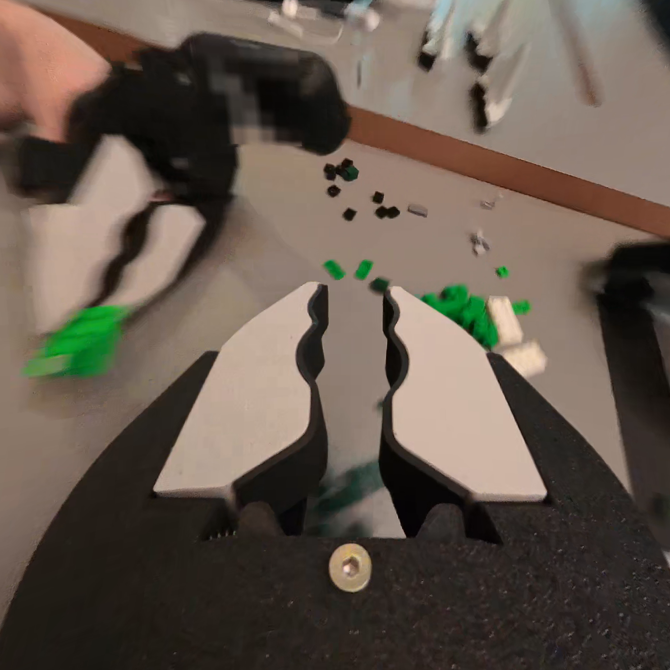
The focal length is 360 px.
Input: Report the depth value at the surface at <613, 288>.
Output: 26.9 centimeters.
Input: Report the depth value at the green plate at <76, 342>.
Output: 16.1 centimeters.
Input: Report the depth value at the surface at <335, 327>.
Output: 23.4 centimeters.
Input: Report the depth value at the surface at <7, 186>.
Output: 24.7 centimeters.
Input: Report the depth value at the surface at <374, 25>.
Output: 36.8 centimeters.
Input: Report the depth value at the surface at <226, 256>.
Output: 24.7 centimeters.
